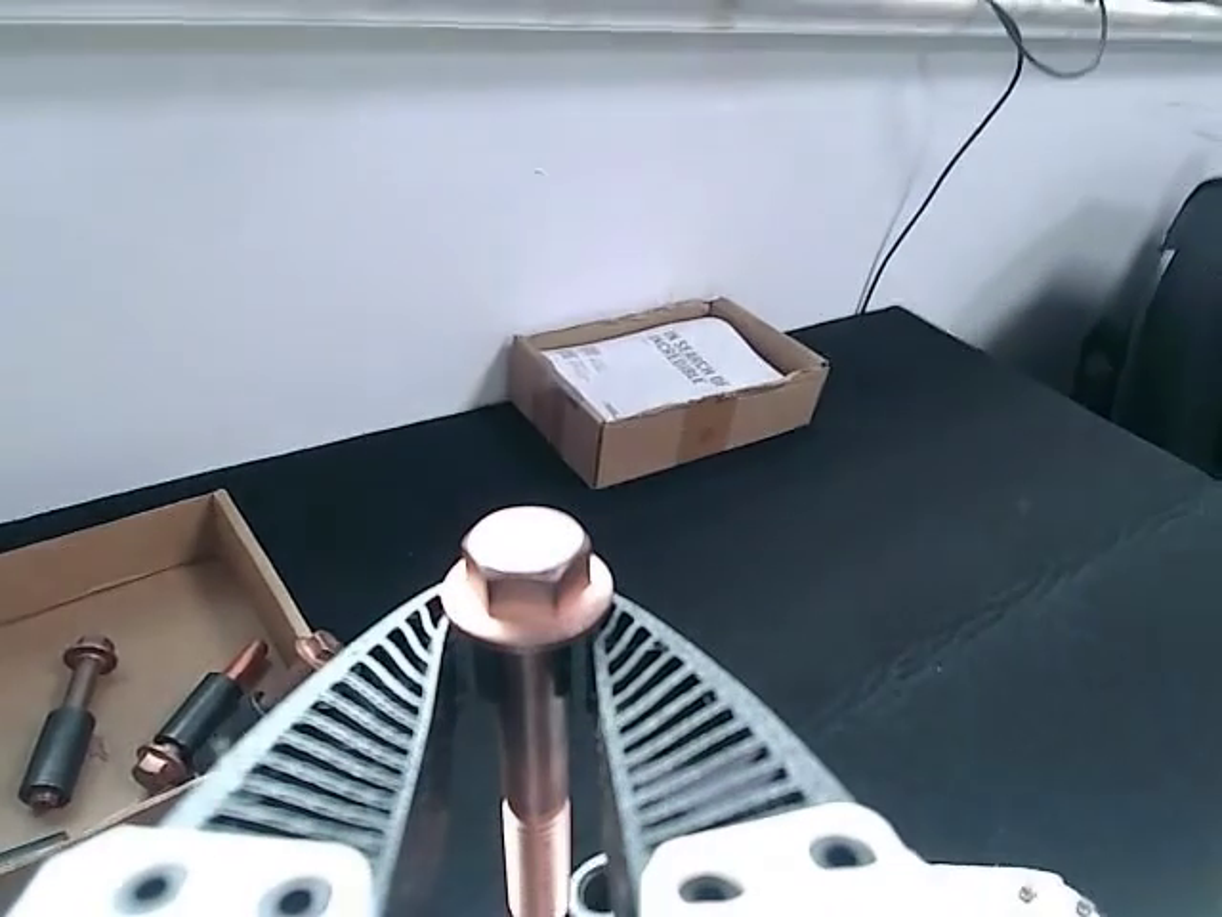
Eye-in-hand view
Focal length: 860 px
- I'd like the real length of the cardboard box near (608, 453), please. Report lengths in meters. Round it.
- 0.20 meters
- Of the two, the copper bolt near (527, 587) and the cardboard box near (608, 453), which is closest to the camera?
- the copper bolt
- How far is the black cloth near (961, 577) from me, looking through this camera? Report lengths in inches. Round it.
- 20 inches
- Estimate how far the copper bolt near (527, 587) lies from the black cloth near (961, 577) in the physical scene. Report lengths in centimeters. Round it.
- 46 centimeters
